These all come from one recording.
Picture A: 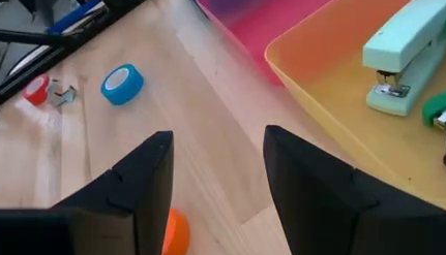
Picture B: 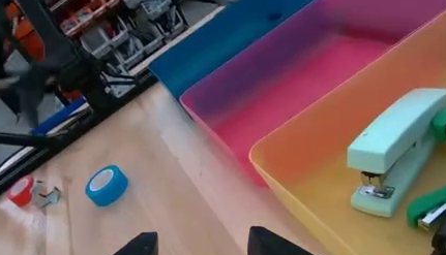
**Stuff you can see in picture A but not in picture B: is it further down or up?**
Down.

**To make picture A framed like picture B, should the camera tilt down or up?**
Up.

